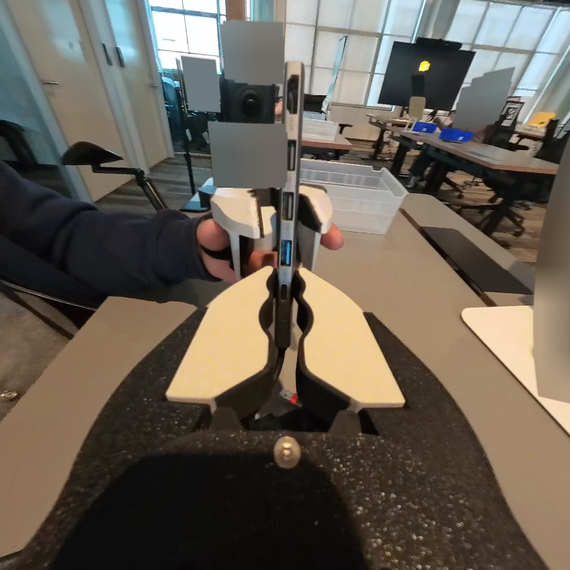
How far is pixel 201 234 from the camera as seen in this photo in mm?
240

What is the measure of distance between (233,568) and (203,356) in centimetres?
4.7

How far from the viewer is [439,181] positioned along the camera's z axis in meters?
2.979

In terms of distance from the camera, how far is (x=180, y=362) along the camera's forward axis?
72 mm

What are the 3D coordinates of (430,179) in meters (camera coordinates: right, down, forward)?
(1.867, -1.353, 3.066)

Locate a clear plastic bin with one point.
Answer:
(348, 197)

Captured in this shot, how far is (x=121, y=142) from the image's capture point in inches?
106.22

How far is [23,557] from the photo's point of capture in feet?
0.130

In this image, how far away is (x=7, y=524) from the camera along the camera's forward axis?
0.165 m

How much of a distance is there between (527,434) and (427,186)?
3639 mm

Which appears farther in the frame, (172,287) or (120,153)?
(120,153)

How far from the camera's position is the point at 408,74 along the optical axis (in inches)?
190.30

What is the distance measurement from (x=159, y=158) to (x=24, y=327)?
13.662 feet

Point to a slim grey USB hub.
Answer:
(290, 172)

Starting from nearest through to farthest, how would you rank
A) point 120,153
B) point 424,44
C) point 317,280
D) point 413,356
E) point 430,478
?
point 430,478
point 413,356
point 317,280
point 120,153
point 424,44

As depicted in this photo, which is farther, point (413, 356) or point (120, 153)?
point (120, 153)

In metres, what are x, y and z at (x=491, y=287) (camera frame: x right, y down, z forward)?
(0.370, 0.005, 0.428)

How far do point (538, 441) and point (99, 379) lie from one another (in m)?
0.443

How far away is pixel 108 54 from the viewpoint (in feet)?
7.633
